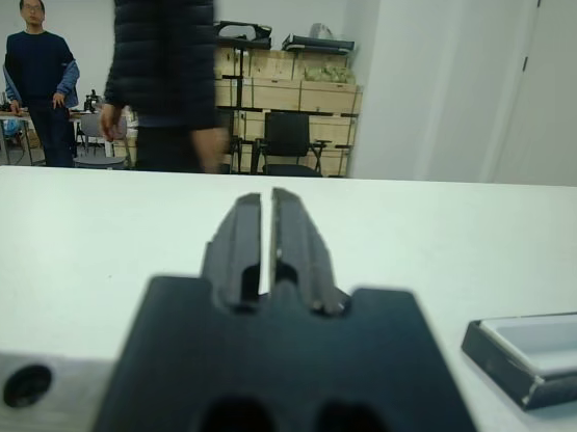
lens-to-spot at pixel (469, 32) distance = 2.72 m
the spot at pixel (231, 64) depth = 3.07 m
the spot at pixel (106, 22) z distance from camera = 3.24 m
distance camera to the spot at pixel (391, 122) = 2.96 m
depth reading for the spot at pixel (273, 136) = 2.87 m
